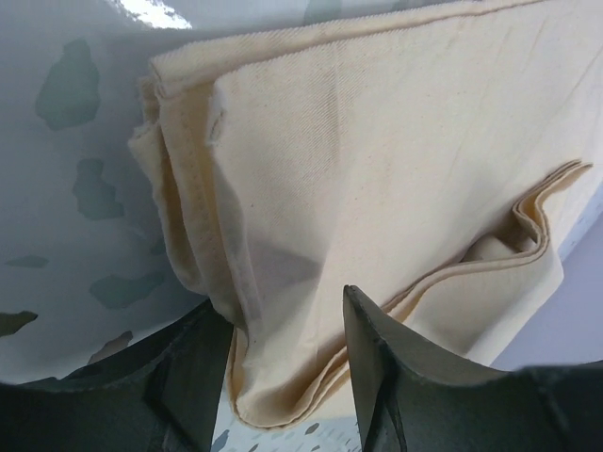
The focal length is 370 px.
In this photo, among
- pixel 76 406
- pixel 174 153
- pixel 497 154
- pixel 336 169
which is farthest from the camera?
pixel 497 154

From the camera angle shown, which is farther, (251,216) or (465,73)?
(465,73)

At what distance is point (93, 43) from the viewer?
7.7cm

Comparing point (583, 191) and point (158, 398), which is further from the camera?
point (583, 191)

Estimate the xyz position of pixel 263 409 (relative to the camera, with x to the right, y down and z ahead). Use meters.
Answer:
(-0.023, 0.092, 0.186)

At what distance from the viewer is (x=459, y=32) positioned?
0.141 m

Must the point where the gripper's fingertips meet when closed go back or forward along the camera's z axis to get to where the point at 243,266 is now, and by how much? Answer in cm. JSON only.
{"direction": "back", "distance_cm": 3.0}

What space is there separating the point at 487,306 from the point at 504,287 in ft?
0.062

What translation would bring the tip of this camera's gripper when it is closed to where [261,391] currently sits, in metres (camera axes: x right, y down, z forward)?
(-0.014, 0.054, 0.027)

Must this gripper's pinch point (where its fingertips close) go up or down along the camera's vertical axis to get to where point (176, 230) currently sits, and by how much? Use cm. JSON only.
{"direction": "up", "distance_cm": 2.4}

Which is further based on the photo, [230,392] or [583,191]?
[583,191]

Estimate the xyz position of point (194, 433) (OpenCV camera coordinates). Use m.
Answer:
(-0.029, 0.053, 0.095)

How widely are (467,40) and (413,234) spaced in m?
0.107

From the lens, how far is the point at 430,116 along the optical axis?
0.529ft

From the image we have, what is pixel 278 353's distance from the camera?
0.552ft

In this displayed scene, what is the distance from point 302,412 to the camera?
0.662ft

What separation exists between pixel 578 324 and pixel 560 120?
73.7 cm

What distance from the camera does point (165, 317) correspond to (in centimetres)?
13.4

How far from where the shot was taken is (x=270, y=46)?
0.097 meters

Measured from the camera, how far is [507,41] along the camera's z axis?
0.167 m

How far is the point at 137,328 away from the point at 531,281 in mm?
274

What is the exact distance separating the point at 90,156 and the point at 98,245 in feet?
0.088

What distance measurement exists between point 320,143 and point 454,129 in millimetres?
91

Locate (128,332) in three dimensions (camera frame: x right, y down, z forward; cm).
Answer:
(-6.2, 3.6, 12.7)

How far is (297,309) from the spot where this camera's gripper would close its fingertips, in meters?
0.022

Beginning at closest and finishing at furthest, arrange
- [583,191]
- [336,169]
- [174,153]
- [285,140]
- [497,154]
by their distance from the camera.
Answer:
[174,153], [285,140], [336,169], [497,154], [583,191]

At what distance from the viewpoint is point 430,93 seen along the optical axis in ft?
0.499
